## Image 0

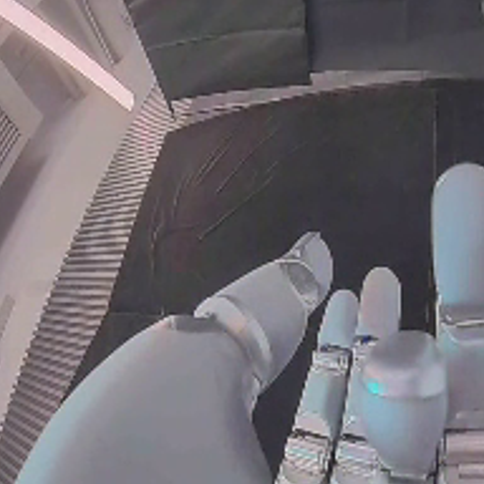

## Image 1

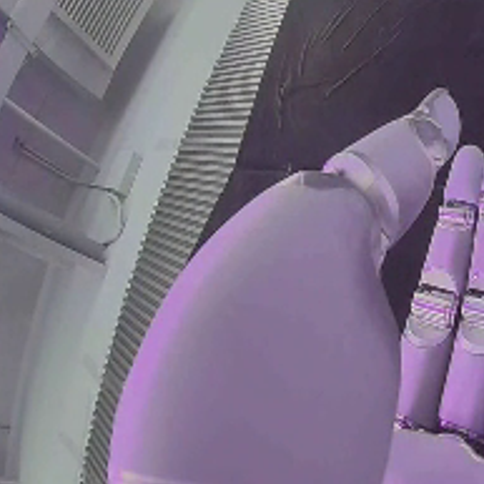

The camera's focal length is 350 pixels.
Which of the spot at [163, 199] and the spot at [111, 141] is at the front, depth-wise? the spot at [163, 199]
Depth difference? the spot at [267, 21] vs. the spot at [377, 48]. ~0.48 meters
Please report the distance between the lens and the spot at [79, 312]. ~1.69 meters
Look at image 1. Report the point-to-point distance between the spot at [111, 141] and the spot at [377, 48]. ~1.55 meters
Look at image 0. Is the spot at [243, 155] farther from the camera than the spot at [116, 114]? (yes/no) no
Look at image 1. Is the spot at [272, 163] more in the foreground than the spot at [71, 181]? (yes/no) yes
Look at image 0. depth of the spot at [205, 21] ~1.35 meters
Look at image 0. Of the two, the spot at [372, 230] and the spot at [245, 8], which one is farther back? the spot at [245, 8]
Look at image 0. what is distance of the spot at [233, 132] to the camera ~1.35 meters
